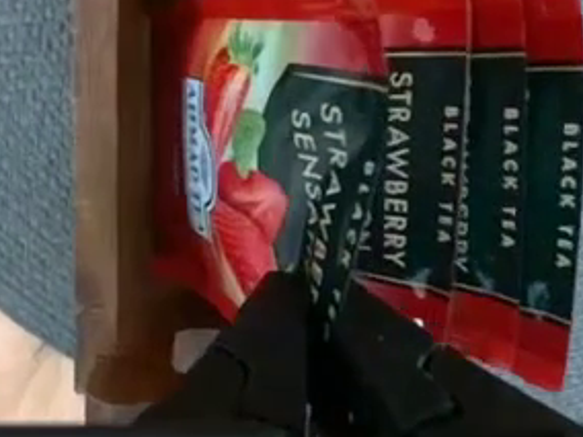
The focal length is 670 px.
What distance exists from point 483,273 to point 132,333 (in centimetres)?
6.9

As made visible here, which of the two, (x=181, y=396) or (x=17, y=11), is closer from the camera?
(x=181, y=396)

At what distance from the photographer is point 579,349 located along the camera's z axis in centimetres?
19.8

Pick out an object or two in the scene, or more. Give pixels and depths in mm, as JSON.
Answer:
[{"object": "red sachet", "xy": [257, 150], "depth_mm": 118}]

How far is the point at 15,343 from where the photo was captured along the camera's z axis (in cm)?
17.9

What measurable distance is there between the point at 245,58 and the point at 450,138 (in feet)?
0.13

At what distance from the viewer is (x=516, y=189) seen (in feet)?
0.37

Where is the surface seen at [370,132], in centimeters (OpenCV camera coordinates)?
(1.2, -1.4, 10.7)

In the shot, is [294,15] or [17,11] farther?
[17,11]

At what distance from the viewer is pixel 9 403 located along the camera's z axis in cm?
18.2

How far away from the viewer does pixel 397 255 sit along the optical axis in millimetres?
116

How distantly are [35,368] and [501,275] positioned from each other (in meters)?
0.13

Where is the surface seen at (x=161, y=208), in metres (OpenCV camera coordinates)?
(-0.028, -0.002, 0.139)

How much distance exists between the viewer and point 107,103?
0.12m

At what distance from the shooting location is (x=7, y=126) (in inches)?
6.46

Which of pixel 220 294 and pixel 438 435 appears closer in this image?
pixel 438 435

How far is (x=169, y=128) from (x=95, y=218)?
24mm

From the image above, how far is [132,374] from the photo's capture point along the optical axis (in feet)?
0.44
